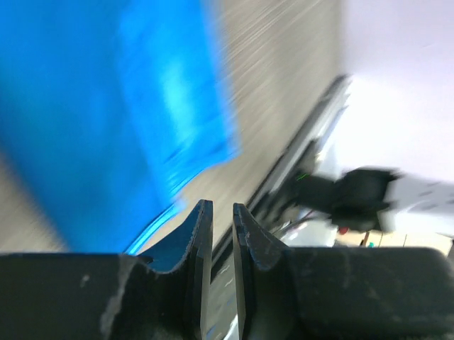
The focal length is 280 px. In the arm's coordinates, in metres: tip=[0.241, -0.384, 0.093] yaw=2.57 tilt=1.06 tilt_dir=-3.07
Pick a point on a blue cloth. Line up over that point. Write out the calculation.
Blue cloth: pixel (115, 113)
Where the gripper would land: (138, 179)
Error right in the picture ≈ -0.011 m
Error up in the picture ≈ 0.044 m
Picture right, in the arm's axes = (cos(yaw), sin(yaw)) = (cos(2.57), sin(2.57)) = (-0.841, 0.541)
Picture up, in the arm's axes = (-sin(yaw), cos(yaw)) = (-0.541, -0.841)
Move = error right · picture right + error up · picture up = -0.011 · (-0.841, 0.541) + 0.044 · (-0.541, -0.841) = (-0.015, -0.043) m
Goal = tip + move = (0.241, -0.384) + (-0.015, -0.043) = (0.226, -0.427) m
Length of the move = √((-0.015)² + (-0.043)²) = 0.046 m
Lined up to begin with (within 0.02 m)? 0.046 ≥ 0.02, so no
